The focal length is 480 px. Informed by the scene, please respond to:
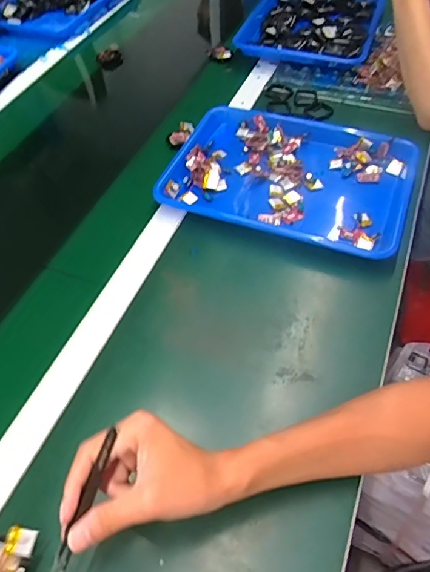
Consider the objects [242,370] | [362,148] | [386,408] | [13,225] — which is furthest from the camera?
[13,225]

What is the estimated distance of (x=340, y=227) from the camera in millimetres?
635

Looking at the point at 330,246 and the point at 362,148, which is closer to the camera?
the point at 330,246

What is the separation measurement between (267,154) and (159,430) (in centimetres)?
48.1

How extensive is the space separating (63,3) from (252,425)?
42.16 inches

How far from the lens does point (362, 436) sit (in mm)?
415

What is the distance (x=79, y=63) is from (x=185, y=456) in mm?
2623

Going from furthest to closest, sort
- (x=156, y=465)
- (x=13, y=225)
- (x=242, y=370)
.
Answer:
(x=13, y=225) → (x=242, y=370) → (x=156, y=465)

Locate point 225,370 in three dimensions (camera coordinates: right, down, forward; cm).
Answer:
(1.2, 9.0, 52.1)

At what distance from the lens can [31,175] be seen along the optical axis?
173.5 centimetres

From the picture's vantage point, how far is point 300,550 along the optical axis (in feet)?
1.352

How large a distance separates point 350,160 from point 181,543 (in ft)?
1.810

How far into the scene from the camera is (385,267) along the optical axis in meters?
0.597

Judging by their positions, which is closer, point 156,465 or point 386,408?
point 156,465

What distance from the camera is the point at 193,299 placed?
571 millimetres

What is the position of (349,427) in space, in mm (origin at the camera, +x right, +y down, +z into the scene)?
(113, 119, 413)

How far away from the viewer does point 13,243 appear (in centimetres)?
168.6

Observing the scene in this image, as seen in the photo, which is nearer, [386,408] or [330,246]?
[386,408]

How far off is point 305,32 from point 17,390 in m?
0.811

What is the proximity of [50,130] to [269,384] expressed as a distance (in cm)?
194.3

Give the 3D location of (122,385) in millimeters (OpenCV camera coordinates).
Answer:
(-98, 106, 515)

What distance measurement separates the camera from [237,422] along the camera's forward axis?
1.637 ft

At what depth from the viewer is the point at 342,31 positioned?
0.904m
